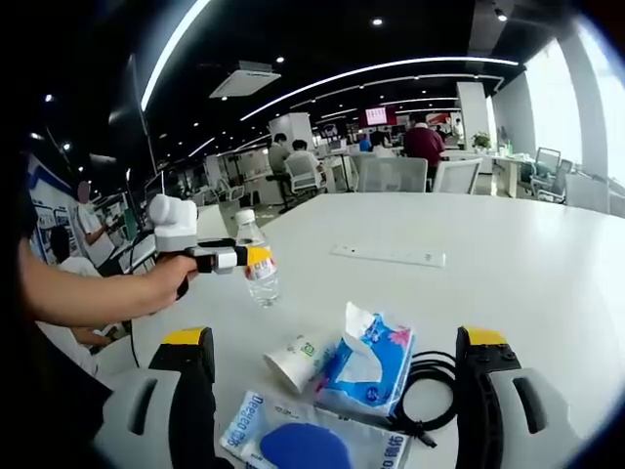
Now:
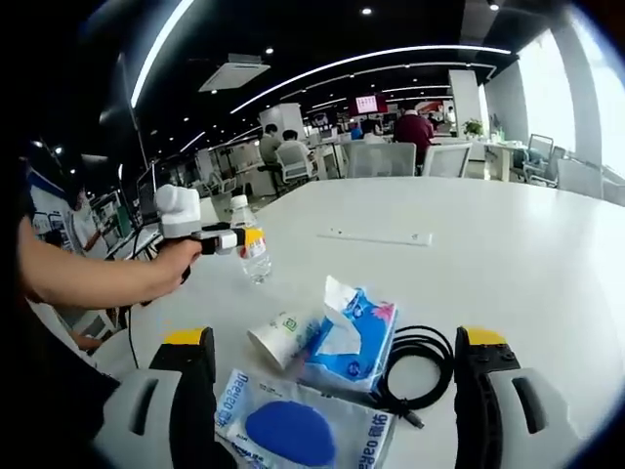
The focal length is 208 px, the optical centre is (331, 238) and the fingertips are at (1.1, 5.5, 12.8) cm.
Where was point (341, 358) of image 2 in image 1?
[361, 384]
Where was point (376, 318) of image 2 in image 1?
[393, 343]
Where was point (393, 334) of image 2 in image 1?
[410, 359]
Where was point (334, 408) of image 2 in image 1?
[351, 431]
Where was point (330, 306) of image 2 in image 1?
[350, 334]
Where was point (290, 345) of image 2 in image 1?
[307, 369]
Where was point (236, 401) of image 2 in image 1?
[250, 421]
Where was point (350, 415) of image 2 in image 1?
[366, 437]
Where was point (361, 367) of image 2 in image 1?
[380, 393]
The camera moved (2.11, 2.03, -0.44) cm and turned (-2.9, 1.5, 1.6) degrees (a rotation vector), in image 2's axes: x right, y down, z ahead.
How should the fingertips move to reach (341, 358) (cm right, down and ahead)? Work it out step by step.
Same point in image 1: (361, 384)
Lens distortion: too large to triangulate
Estimated depth ≈ 19.2 cm
Right of the camera ≈ 1.1 cm
Down from the camera ≈ 12.6 cm
Offset = (right, down, depth) − fingertips = (1.1, 12.6, 19.2) − (1.1, 5.5, 12.8) = (0.0, 7.1, 6.4) cm
Is that point where the fingertips would close? no
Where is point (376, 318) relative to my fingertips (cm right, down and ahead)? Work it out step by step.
Same point in image 1: (393, 343)
Lens distortion: too large to triangulate
Estimated depth ≈ 25.3 cm
Right of the camera ≈ 5.9 cm
Down from the camera ≈ 10.5 cm
Offset = (right, down, depth) − fingertips = (5.9, 10.5, 25.3) − (1.1, 5.5, 12.8) = (4.8, 5.0, 12.5) cm
Is that point where the fingertips would close? no
